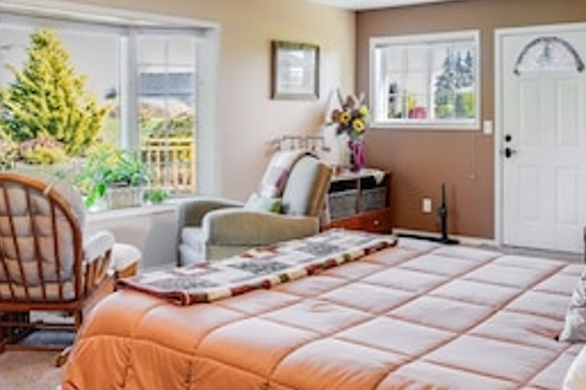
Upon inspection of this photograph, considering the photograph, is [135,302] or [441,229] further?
[441,229]

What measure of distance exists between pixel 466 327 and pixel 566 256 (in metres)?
4.47

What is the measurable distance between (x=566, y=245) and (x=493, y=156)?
1.02 m

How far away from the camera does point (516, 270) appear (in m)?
2.85

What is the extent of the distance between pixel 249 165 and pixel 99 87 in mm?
1516

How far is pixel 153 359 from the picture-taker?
2.18 m

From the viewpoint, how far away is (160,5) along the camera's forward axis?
17.5 ft

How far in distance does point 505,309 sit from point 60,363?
2.34 m

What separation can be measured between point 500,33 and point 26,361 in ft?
15.9

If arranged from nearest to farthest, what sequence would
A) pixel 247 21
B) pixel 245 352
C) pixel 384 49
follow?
pixel 245 352, pixel 247 21, pixel 384 49

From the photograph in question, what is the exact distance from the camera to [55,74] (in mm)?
4966

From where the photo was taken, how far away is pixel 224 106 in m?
5.89

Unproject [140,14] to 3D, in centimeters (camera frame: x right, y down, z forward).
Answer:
(-116, -138, 520)

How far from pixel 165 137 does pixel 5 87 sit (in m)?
1.38

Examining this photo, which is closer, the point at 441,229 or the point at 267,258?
the point at 267,258

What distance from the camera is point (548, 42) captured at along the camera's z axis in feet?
20.2

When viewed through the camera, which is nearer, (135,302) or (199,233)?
(135,302)

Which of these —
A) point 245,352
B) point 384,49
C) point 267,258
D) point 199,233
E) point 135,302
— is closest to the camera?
point 245,352

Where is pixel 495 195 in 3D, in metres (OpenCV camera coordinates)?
(1.93, -0.02, 6.60)

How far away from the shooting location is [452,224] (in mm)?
6917

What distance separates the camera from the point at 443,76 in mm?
6906

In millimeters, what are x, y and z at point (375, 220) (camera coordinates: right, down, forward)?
(813, 221, 6914)

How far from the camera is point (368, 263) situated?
3.07m
